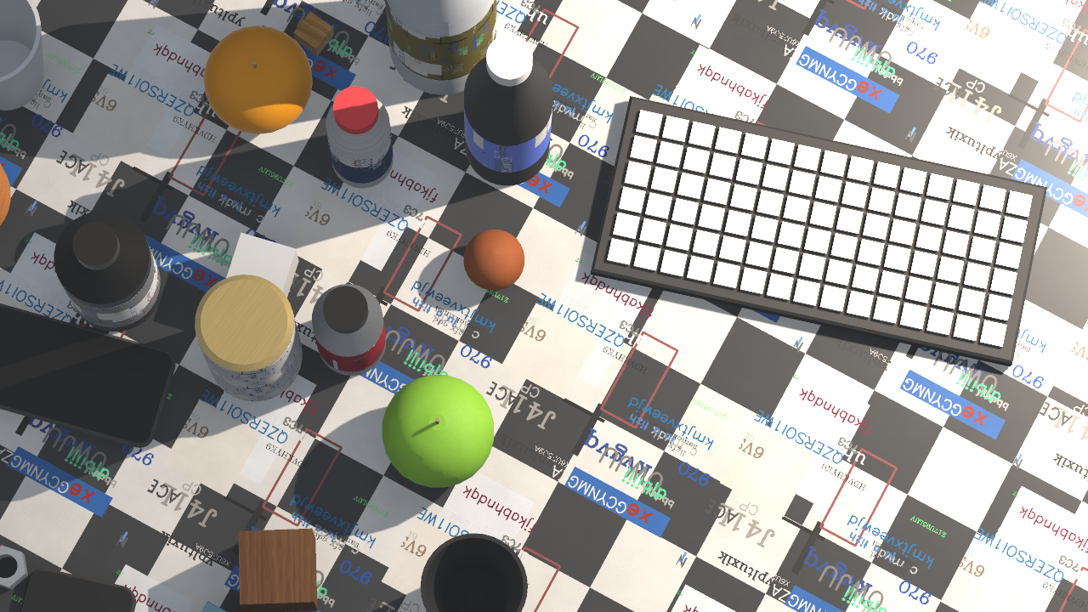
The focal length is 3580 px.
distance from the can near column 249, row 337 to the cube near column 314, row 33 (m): 0.3
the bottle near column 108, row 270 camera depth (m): 2.4
